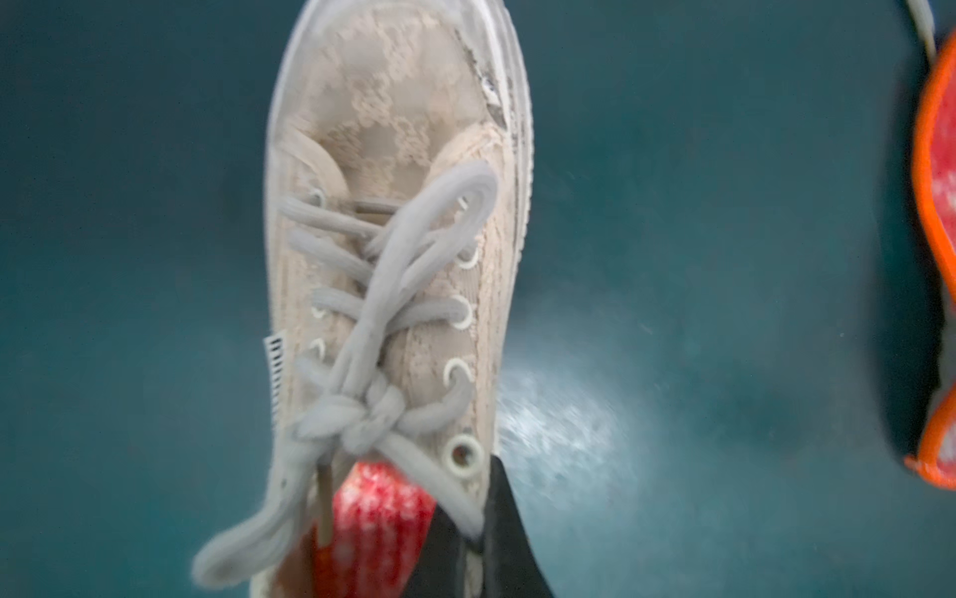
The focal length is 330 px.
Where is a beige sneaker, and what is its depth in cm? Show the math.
Position in the image: (400, 140)
Opposite edges: (269, 280), (506, 320)
Span in the image = sqrt((506 - 269)**2 + (320 - 280)**2) = 240 px
Real span ~ 7.7 cm
Depth = focal length * real span / span in the image = 330 * 7.7 / 240 = 10.6 cm
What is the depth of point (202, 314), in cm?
15.5
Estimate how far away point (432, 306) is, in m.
0.092
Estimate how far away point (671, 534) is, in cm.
18.2
